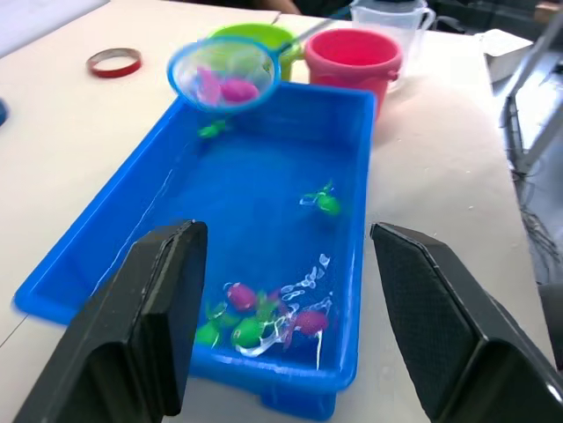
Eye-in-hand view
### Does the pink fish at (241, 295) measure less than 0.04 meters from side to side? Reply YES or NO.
YES

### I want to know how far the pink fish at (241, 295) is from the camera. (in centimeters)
25.2 centimeters

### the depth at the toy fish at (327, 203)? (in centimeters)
32.2 centimeters

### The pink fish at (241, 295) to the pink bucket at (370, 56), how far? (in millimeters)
345 millimeters

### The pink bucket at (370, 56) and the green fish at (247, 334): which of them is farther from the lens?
The pink bucket

